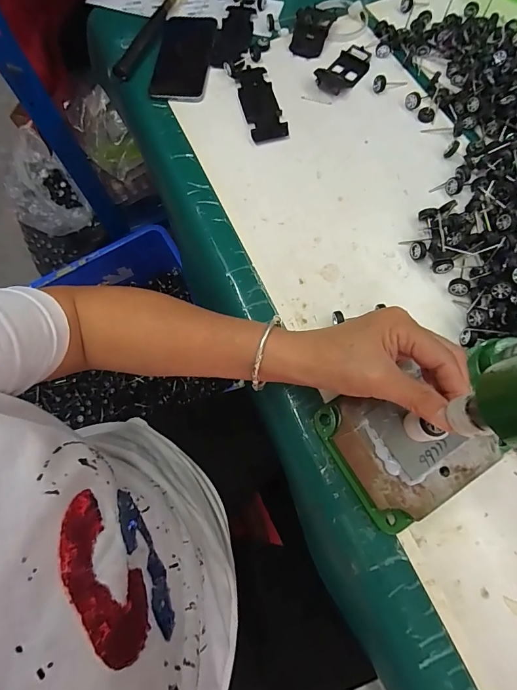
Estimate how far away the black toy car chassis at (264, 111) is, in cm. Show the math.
Opposite edges: (248, 67), (273, 142)
Real size across the line of sight ≈ 10.5 cm
Size in pixels = √((273 − 248)² + (142 − 67)²) = 79 px
Focal length ≈ 380 px
Distance from the camera = focal length × real size / size in pixels = 380 × 10.5 / 79 = 50.5 cm
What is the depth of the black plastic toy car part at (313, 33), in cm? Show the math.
Opposite edges: (317, 8), (305, 59)
Real size across the line of sight ≈ 7.6 cm
Size in pixels = √((317 − 305)² + (59 − 8)²) = 52 px
Distance from the camera = focal length × real size / size in pixels = 380 × 7.6 / 52 = 55.5 cm
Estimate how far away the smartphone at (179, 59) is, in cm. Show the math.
Opposite edges: (193, 17), (173, 100)
Real size across the line of sight ≈ 12.1 cm
Size in pixels = √((193 − 173)² + (100 − 17)²) = 85 px
Distance from the camera = focal length × real size / size in pixels = 380 × 12.1 / 85 = 54.1 cm
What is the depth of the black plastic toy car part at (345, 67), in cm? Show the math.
Opposite edges: (319, 89), (370, 52)
Real size across the line of sight ≈ 8.6 cm
Size in pixels = √((370 − 319)² + (89 − 52)²) = 63 px
Distance from the camera = focal length × real size / size in pixels = 380 × 8.6 / 63 = 51.9 cm
